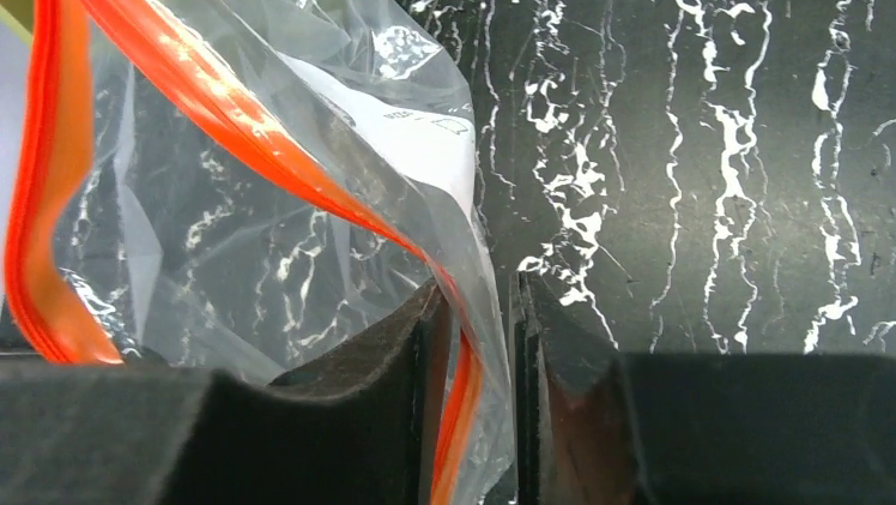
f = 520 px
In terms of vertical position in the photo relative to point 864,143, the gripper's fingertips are further down.
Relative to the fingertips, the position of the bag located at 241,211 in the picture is higher.
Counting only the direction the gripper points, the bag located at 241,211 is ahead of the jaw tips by 218 mm.
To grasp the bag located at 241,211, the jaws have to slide left.
